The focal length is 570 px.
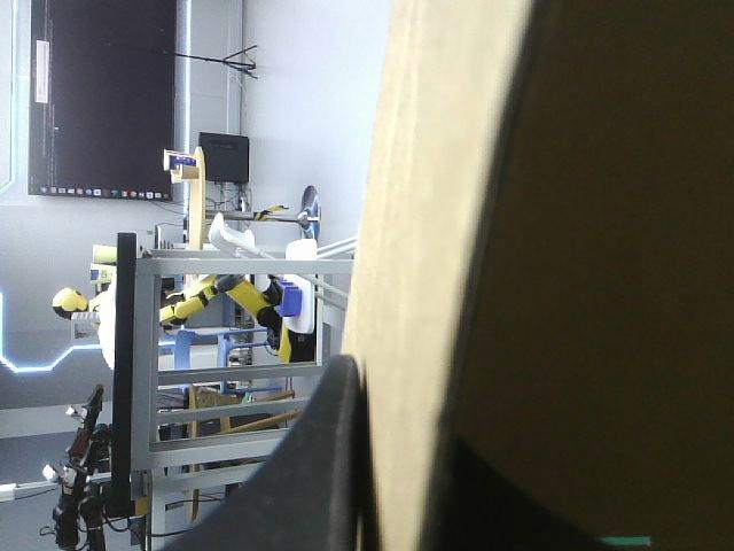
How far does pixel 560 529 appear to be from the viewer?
0.060 meters

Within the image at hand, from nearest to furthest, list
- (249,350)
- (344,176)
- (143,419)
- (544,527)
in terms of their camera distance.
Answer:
(544,527), (143,419), (344,176), (249,350)

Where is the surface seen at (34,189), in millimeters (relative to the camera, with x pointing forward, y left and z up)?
(5738, 3280, 571)

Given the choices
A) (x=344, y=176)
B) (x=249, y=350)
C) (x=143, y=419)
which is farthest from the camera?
(x=249, y=350)

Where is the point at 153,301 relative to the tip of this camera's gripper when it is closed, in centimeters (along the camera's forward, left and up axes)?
(158.5, 62.9, -13.1)

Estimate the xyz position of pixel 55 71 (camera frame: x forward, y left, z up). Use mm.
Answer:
(5773, 3091, 1766)

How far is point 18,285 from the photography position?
18.569ft

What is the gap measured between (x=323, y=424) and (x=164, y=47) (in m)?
6.767

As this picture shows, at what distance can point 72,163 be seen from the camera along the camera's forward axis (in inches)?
230.25

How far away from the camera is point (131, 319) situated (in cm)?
166.4

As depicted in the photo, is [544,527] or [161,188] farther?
[161,188]

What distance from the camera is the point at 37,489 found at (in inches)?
75.63

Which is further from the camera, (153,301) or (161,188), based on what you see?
(161,188)

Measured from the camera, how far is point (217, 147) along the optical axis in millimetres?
6231

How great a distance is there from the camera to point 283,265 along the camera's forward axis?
1.913 meters

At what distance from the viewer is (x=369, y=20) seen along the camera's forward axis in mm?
3196

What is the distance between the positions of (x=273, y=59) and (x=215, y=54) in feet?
4.758

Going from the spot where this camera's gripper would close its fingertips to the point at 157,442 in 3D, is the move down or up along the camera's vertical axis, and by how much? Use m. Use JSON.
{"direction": "down", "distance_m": 0.572}

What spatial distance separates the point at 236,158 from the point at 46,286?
231.6 centimetres

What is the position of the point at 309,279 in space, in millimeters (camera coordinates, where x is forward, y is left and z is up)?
(2456, 233, -142)

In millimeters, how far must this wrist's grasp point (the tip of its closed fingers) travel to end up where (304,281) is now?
2474

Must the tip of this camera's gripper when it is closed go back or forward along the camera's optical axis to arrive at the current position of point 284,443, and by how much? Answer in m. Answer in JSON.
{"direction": "back", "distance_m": 0.036}

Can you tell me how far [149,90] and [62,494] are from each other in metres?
5.154

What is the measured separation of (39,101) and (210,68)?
173.0 cm

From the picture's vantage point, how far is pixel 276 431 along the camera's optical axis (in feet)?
6.274

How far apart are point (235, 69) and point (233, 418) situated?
448.6 centimetres

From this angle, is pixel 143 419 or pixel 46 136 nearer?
pixel 143 419
